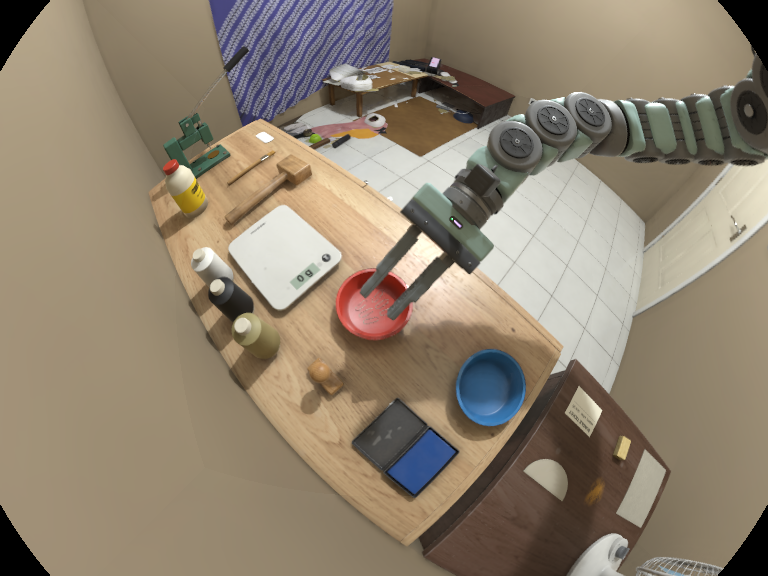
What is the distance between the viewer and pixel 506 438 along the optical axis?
38.9 centimetres

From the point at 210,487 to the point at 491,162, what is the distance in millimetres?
421

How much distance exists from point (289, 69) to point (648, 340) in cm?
319.4

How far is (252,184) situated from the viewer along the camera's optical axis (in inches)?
24.46

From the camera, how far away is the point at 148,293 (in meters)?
0.285

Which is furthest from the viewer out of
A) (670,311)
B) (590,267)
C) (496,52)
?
(496,52)

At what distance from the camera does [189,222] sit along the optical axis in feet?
1.844

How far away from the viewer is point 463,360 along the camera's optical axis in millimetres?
452

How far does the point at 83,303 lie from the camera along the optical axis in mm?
125

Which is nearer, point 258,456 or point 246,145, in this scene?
point 258,456

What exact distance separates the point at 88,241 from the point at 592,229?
2509 millimetres

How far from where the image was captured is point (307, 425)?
0.390 meters

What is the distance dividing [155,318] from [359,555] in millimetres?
398

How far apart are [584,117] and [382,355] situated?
47.7 centimetres

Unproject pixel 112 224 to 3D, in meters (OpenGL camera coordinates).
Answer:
(-0.435, 0.102, -0.256)

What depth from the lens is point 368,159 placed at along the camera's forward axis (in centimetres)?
173.8

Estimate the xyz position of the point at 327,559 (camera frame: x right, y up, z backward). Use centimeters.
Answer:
(-5.5, -26.5, -15.7)

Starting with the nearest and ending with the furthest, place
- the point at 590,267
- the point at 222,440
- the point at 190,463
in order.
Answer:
the point at 190,463
the point at 222,440
the point at 590,267

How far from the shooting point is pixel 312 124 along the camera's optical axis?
1.953 metres

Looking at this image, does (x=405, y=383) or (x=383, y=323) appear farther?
(x=383, y=323)

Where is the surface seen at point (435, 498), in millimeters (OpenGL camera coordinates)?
(86, -353, -342)

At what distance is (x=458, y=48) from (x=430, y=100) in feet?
2.765

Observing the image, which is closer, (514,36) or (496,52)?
(514,36)
